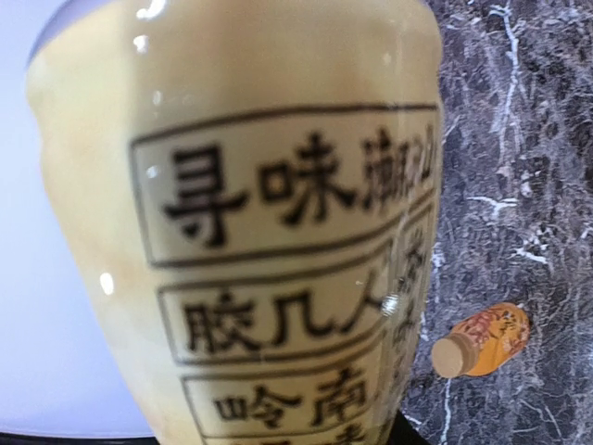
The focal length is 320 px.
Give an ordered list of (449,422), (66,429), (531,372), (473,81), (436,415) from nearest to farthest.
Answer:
(531,372)
(473,81)
(449,422)
(436,415)
(66,429)

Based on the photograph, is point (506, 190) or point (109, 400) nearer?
point (506, 190)

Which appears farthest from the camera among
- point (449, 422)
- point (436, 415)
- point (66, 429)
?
point (66, 429)

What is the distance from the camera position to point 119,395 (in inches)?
20.00

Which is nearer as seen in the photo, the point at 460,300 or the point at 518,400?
the point at 518,400

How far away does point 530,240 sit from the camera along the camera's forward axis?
10.51 inches

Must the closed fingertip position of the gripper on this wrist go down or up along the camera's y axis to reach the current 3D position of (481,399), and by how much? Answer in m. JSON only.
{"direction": "down", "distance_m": 0.165}

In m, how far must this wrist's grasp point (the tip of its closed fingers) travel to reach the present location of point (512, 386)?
0.335

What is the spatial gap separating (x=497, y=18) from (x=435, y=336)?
426 millimetres

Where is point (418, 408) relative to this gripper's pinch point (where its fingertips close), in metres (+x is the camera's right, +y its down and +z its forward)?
(0.198, 0.231, 0.315)

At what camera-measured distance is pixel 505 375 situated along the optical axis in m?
0.280

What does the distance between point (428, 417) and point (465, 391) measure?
9.1cm

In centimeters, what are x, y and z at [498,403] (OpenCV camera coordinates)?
(25.1, 21.5, 28.0)

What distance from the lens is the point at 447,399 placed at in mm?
356

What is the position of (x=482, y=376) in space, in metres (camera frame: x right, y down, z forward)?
(0.239, 0.189, 0.311)

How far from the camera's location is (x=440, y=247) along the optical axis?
39.1 centimetres

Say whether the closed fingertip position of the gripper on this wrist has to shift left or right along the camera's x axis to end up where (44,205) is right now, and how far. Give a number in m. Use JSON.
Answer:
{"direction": "left", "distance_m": 0.427}

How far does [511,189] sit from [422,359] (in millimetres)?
271

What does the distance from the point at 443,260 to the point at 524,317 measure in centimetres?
14.3

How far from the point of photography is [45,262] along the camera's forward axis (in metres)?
0.447

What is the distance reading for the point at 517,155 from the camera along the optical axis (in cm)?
27.8

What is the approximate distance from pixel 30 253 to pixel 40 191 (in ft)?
0.368

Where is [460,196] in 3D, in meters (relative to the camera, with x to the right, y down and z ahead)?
(0.216, -0.034, 0.358)

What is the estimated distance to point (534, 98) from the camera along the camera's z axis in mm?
248

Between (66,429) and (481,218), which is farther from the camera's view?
(66,429)

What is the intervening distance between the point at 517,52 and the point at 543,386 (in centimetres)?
36.5

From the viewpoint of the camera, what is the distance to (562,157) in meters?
0.227
